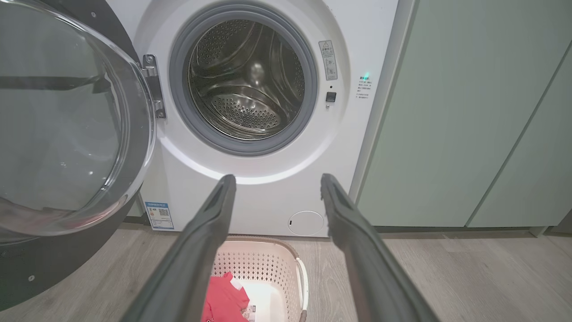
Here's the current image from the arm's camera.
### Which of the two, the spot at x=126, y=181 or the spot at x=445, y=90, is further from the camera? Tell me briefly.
The more distant is the spot at x=445, y=90.

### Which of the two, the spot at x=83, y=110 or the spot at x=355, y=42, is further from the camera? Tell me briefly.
The more distant is the spot at x=355, y=42.

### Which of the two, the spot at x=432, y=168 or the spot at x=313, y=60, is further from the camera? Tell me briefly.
The more distant is the spot at x=432, y=168.

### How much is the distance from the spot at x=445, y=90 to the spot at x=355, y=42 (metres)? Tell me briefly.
My estimate is 0.252 metres.

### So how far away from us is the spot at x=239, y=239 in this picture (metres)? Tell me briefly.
Estimated at 0.547 metres.

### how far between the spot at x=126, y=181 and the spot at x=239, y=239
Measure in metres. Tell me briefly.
Close to 0.291 metres.

